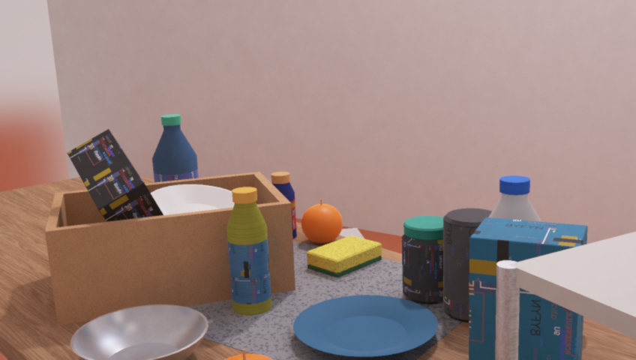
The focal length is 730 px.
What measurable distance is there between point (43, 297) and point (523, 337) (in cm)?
65.1

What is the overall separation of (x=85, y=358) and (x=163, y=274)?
20.3 cm

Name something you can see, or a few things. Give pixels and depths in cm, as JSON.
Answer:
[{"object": "box", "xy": [112, 179], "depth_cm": 91.0}, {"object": "plate", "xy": [365, 325], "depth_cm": 84.3}, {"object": "bottle", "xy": [248, 255], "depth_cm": 87.6}, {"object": "jar", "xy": [423, 259], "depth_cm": 88.6}]

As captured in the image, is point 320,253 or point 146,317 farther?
point 320,253

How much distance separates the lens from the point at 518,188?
2.375 feet

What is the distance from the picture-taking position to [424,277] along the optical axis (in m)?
0.891

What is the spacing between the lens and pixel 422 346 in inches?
31.27

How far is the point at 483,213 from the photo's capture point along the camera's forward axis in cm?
85.1

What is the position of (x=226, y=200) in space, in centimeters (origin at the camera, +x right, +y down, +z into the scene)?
(-13.1, 3.0, 105.2)

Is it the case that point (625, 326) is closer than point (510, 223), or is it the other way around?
point (625, 326)

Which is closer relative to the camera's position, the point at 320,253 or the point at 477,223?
the point at 477,223

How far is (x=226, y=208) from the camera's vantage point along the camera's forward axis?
92.6 centimetres

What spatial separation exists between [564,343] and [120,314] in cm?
48.6

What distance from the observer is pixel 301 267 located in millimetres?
1052

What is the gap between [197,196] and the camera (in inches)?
41.70

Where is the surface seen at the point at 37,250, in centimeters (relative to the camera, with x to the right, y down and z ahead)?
(-45.5, 11.4, 118.4)

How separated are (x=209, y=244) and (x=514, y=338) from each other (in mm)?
501

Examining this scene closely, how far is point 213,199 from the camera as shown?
1057 mm
